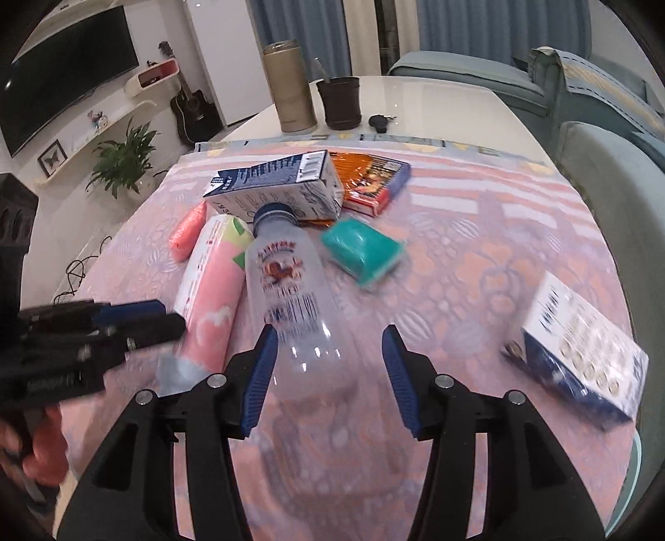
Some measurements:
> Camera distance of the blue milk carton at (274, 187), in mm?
203 millimeters
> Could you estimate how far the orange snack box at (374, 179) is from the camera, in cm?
25.2 centimeters
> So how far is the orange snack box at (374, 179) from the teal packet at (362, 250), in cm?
10.7 centimeters
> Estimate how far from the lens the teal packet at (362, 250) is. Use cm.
18.4 centimeters
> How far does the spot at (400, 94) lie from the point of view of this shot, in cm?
54.4 centimeters
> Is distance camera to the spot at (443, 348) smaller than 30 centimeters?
yes
